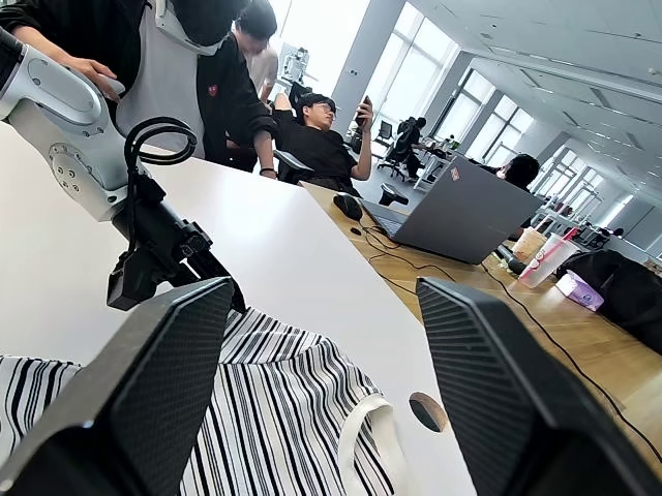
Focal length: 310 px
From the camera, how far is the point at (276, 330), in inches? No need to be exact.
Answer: I'd say 14 in.
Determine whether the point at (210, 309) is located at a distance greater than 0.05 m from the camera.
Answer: Yes.
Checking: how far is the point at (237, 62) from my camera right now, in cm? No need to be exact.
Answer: It's about 105 cm away.
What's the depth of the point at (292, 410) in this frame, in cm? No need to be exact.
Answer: Close to 28 cm.
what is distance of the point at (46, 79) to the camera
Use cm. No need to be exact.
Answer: 23 cm, roughly.
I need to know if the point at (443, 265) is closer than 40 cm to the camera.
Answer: No.
